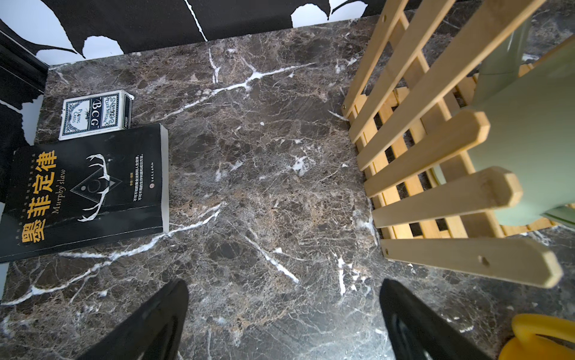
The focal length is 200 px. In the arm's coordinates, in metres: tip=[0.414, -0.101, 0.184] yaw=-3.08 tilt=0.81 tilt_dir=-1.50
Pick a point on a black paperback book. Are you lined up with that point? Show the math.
Black paperback book: at (88, 186)
Going straight down, the gripper lands at: (285, 265)
Error right in the image ≈ -0.264 m
Error up in the image ≈ 0.093 m
Image right, in the arm's axes = (cos(yaw), sin(yaw)) = (cos(-3.08), sin(-3.08)) = (-0.998, -0.062)
Image up, in the arm's axes = (-sin(yaw), cos(yaw)) = (0.062, -0.998)
Move = error right * image right + error up * image up = -0.264 * (-0.998, -0.062) + 0.093 * (0.062, -0.998) = (0.269, -0.076) m
Goal = tip + move = (0.414, -0.101) + (0.269, -0.076) = (0.683, -0.177) m
Length of the move = sqrt(0.269^2 + (-0.076)^2) = 0.280 m
Lined up (within 0.02 m)? 0.280 >= 0.02, so no
